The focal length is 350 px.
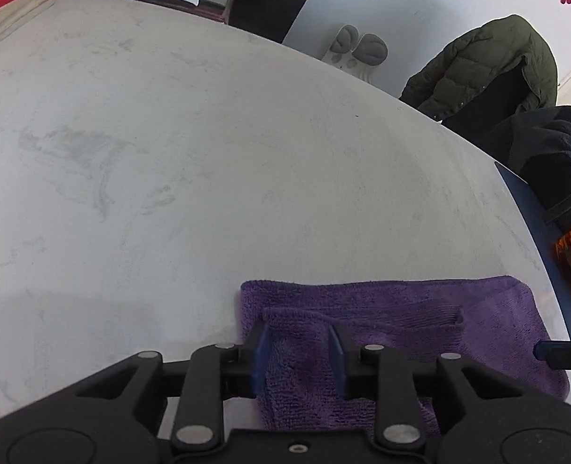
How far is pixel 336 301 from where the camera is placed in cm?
20.2

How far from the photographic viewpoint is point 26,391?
0.11 metres

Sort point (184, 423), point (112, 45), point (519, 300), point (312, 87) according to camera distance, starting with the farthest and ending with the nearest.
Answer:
point (312, 87), point (519, 300), point (112, 45), point (184, 423)

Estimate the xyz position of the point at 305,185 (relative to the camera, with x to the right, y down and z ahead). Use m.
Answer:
(0.015, -0.035, 0.262)

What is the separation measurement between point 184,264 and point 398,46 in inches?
78.78

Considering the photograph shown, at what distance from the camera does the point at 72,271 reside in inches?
5.84

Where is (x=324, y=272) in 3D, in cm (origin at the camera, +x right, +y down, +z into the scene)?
(2.5, 2.6, 22.1)

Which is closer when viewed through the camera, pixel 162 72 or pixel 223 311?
pixel 223 311

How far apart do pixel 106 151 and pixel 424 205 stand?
11.18 inches

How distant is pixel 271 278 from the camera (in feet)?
0.66

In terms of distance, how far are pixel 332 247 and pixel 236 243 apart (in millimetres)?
69

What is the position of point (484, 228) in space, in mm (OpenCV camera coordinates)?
(237, -6, 372)

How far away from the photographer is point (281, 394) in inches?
6.14

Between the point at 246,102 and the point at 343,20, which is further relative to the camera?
the point at 343,20

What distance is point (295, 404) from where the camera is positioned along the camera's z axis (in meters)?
0.15

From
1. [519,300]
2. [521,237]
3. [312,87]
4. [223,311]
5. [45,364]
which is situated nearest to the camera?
[45,364]

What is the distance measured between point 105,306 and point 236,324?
6.7cm

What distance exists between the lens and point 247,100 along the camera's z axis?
295 mm

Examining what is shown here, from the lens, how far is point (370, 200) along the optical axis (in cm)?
28.9

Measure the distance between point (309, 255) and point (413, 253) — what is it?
105mm

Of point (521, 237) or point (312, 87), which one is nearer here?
point (312, 87)

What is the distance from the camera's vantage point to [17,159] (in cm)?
16.4

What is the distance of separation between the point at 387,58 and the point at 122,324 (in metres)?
2.05
